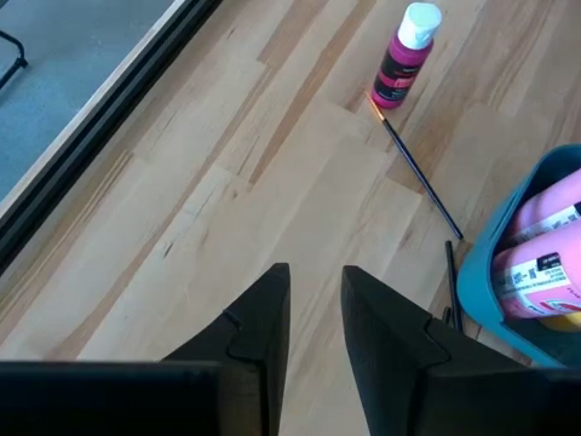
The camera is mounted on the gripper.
- direct distance the thin paintbrush located at column 412, row 162–the magenta bottle located at column 407, row 55: 94 millimeters
- direct distance the spot at pixel column 436, row 27–the spot at pixel column 61, row 158: 320 millimeters
- direct distance the spot at pixel column 206, row 33–the spot at pixel column 318, row 42: 115 millimeters
- direct distance the spot at pixel column 160, row 59–the spot at pixel column 50, row 85: 1270 millimeters
